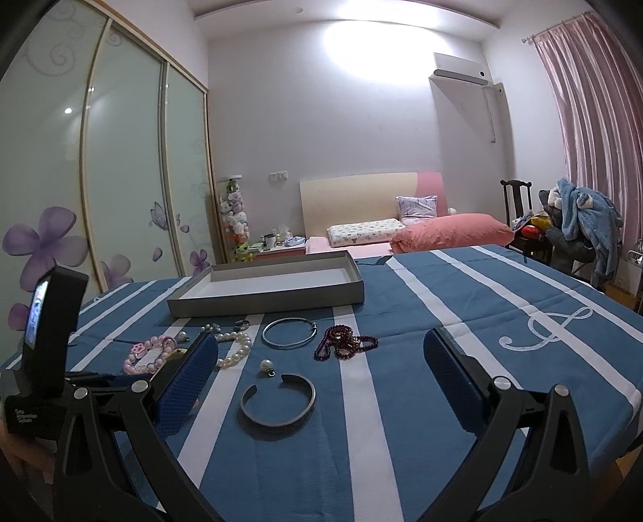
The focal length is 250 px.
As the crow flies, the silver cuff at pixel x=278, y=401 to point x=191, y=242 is 6.3 feet.
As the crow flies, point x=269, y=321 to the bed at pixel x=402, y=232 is 4.2 feet.
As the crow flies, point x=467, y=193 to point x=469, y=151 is 1.6 feet.
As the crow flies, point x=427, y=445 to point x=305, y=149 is 8.1 feet.
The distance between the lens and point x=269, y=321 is 1.1 feet.
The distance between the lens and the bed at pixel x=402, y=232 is 4.8 feet.
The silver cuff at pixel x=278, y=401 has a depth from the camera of 0.6 feet.
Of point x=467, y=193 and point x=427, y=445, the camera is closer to point x=427, y=445.
